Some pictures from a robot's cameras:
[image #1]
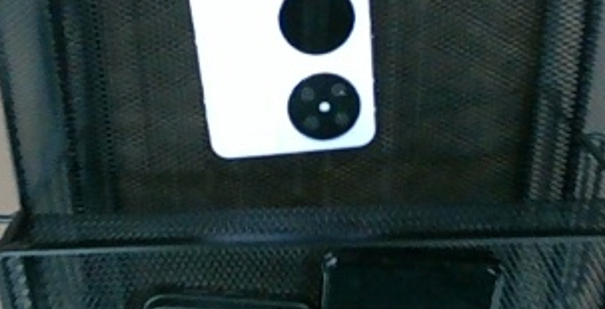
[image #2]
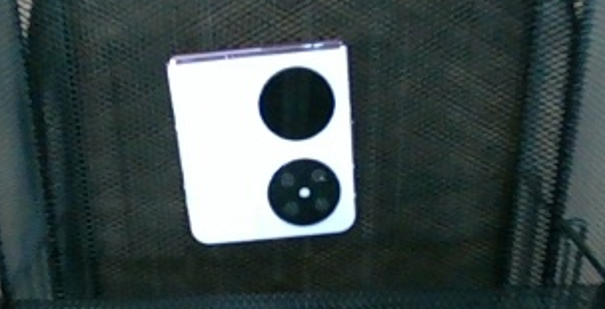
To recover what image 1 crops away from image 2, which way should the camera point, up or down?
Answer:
up
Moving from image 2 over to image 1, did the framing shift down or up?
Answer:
down
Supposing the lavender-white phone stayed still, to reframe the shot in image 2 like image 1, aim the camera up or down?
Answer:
down
